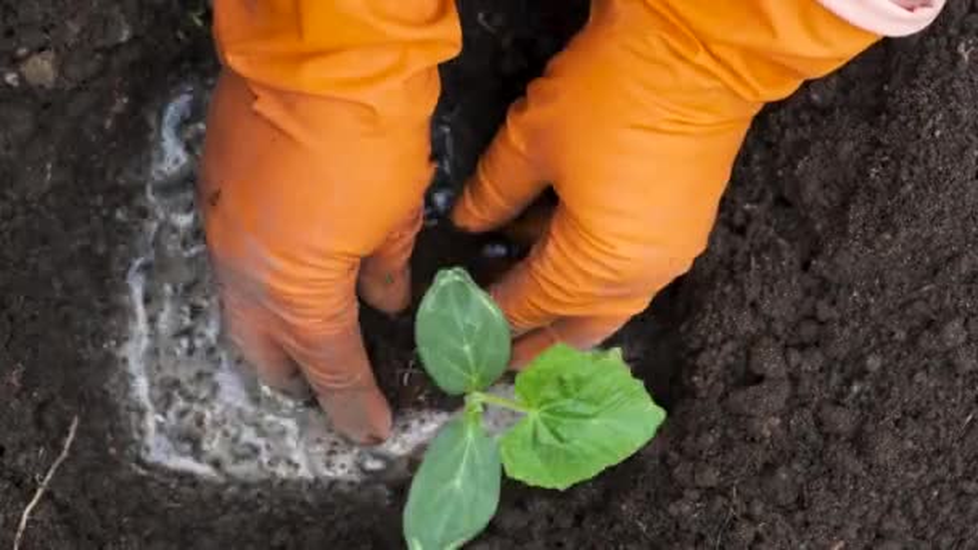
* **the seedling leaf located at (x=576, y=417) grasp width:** 62 millimetres
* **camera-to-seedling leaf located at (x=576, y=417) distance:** 903 millimetres
